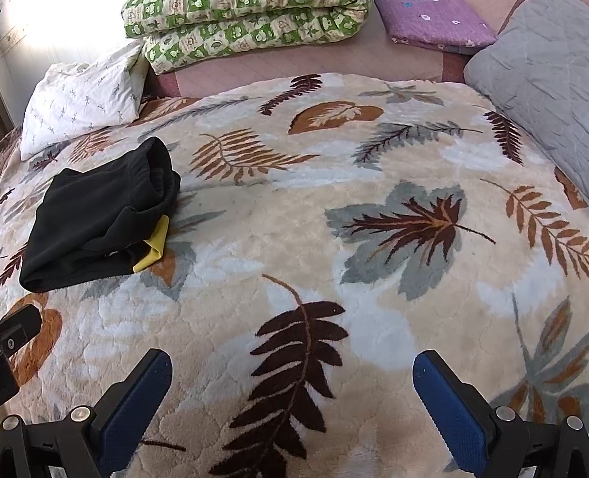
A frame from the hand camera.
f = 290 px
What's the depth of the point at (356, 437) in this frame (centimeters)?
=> ~13.1 centimeters
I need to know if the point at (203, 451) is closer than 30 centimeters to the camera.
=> yes
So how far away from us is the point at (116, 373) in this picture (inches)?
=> ~6.4 inches
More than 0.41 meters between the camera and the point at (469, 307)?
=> no
